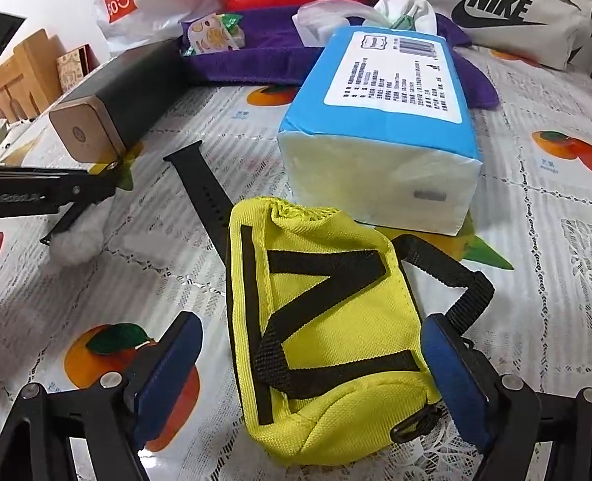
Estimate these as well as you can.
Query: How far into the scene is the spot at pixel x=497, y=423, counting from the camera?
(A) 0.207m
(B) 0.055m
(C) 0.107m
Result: (B)
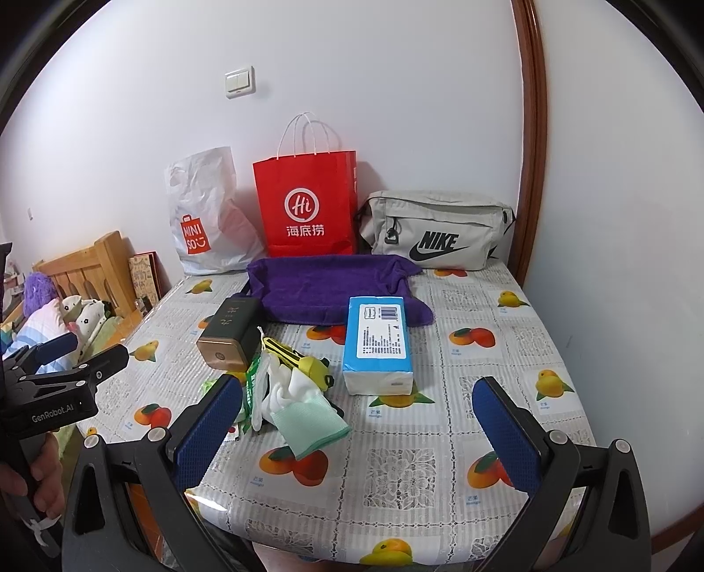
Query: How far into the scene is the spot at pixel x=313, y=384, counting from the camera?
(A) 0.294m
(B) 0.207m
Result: (A)
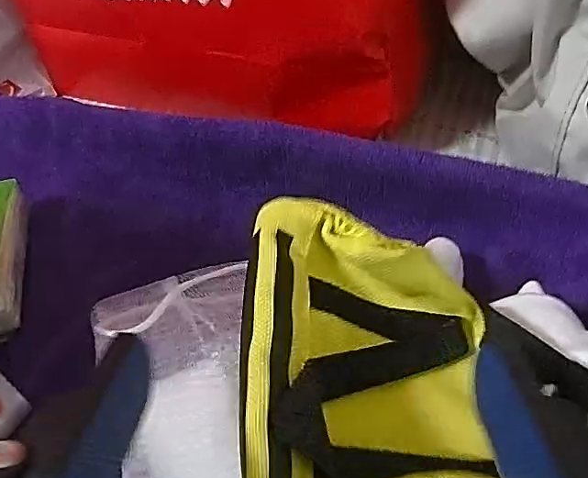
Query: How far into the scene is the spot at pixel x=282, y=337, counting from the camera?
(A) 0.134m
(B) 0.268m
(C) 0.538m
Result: (A)
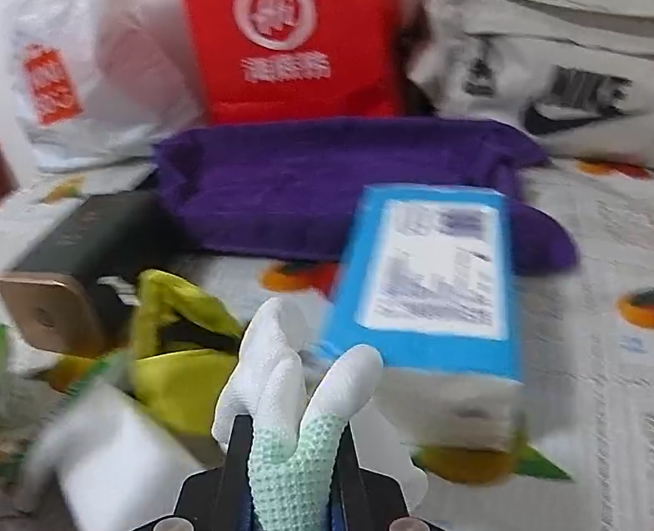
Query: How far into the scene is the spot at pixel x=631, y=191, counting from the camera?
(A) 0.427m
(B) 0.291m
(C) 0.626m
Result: (A)
